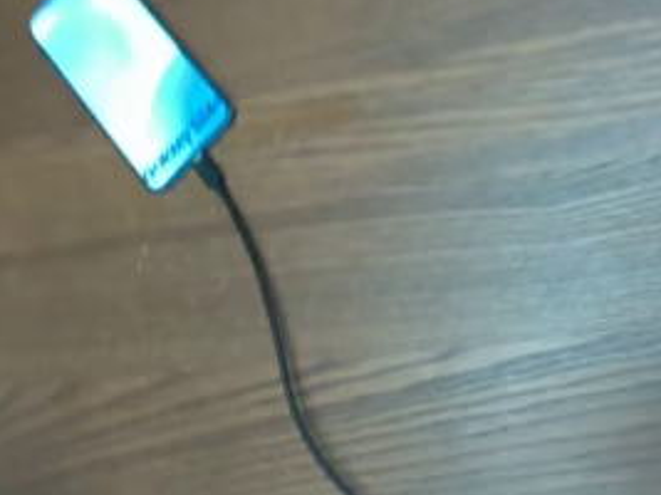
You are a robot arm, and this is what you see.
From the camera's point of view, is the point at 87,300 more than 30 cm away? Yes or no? Yes.
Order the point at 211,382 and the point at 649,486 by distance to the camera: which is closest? The point at 649,486.
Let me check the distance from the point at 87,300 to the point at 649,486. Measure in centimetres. 35.9 cm.
